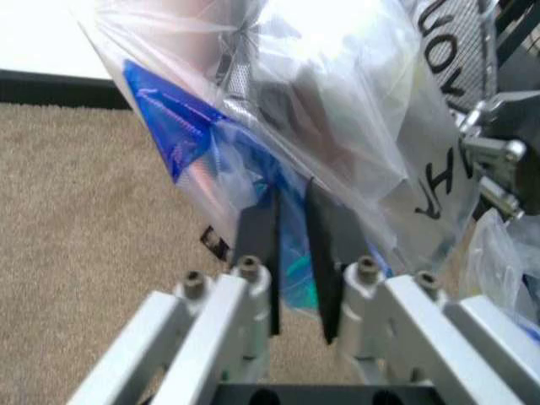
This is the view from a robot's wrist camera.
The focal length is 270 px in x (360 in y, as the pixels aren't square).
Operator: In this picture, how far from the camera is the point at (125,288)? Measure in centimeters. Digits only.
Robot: 41
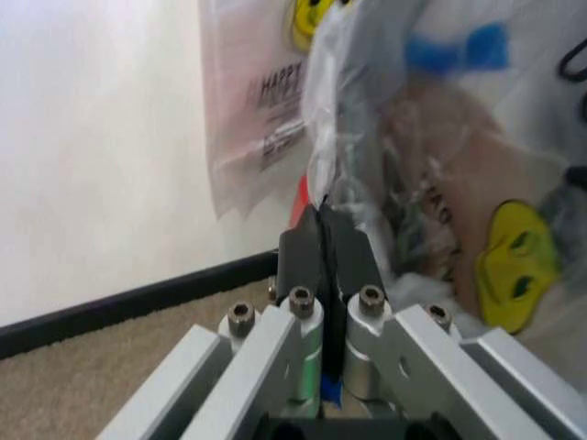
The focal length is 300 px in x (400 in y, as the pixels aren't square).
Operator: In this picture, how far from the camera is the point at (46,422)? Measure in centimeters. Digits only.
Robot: 42
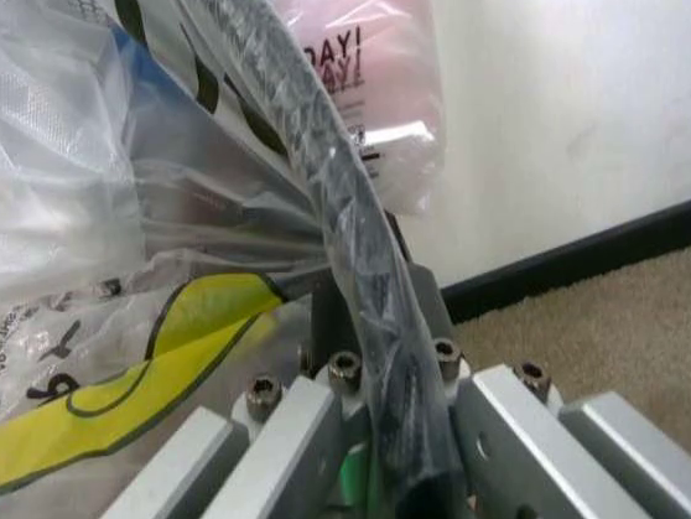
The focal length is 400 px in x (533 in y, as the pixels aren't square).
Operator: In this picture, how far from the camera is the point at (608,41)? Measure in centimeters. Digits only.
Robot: 39
